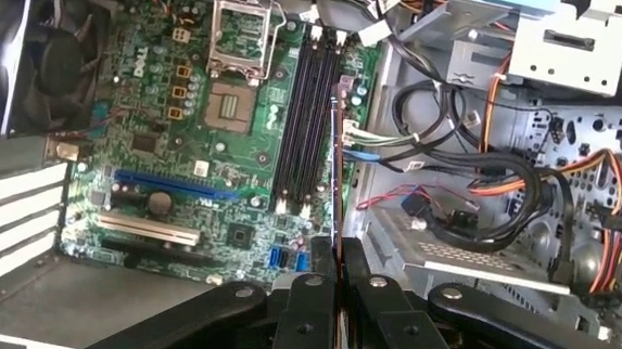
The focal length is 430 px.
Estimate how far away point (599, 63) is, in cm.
23.1
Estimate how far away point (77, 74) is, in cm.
29.5
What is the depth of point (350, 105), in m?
0.374
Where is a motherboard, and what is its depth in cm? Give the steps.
Location: (201, 184)
Opposite edges: (189, 278), (242, 1)
Size in the image = √((242 − 189)² + (278 − 1)²) = 282 px
Physical size ≈ 24.5 cm
Depth = focal length × physical size / size in the image = 430 × 24.5 / 282 = 37.4 cm
